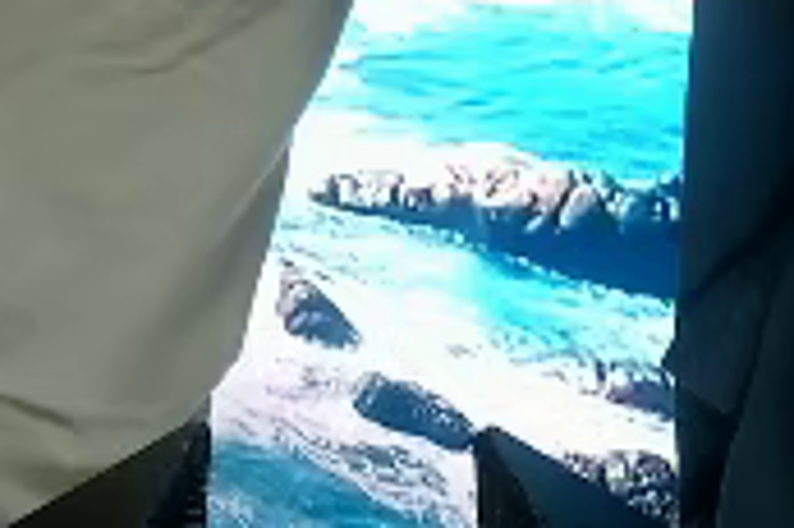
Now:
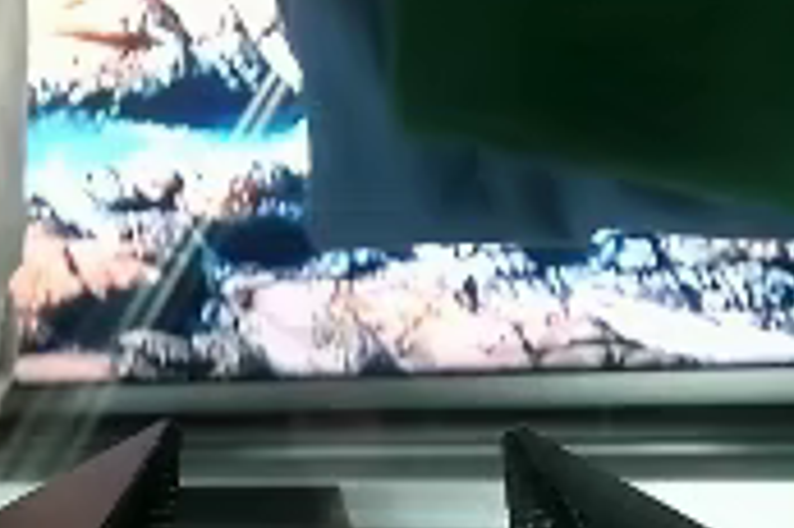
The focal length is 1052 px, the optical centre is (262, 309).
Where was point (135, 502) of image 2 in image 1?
on the gripper
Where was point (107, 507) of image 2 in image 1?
on the gripper
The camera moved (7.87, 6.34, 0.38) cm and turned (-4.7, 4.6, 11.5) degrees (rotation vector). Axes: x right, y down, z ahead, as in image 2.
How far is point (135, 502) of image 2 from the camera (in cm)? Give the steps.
Same point in image 1: it moves with the camera, so can't triangulate
Estimated depth ≈ 14.5 cm
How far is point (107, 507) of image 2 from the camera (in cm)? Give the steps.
Same point in image 1: it moves with the camera, so can't triangulate
Estimated depth ≈ 13.8 cm
